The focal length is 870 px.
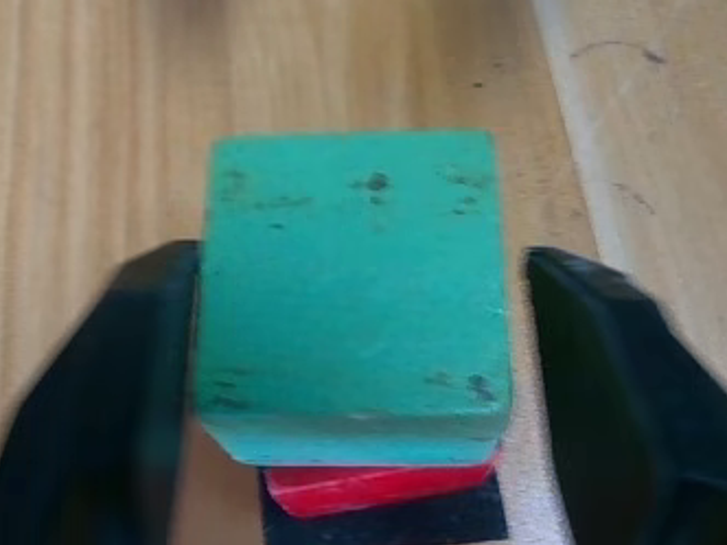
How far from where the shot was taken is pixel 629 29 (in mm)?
222

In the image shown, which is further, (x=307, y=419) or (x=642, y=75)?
(x=642, y=75)

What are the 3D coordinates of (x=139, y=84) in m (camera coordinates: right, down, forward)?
(-0.059, -0.050, 0.223)

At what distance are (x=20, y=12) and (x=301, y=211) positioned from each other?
165 mm

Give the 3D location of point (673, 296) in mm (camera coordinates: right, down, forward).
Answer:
(67, 5, 193)

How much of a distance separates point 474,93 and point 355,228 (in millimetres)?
117

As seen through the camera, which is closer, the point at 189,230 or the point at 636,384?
the point at 636,384

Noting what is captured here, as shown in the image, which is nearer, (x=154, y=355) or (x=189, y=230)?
(x=154, y=355)

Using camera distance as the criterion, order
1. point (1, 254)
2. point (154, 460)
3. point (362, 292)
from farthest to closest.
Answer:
point (1, 254) > point (362, 292) > point (154, 460)

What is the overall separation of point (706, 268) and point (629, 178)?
2.7cm

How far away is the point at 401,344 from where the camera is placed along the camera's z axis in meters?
0.10

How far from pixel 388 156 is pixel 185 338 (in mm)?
36

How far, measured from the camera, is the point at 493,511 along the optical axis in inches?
7.00

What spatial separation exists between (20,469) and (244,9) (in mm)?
180

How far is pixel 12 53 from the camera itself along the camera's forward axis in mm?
230

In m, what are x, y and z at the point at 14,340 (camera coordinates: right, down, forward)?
(-0.081, 0.016, 0.197)

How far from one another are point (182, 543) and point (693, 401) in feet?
0.40

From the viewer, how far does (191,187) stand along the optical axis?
0.690 feet

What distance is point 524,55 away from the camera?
221 mm

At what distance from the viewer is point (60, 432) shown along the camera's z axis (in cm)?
7.9

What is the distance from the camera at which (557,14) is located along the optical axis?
0.23 meters

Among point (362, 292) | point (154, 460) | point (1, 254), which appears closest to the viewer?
point (154, 460)

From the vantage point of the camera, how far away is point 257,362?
10.4cm
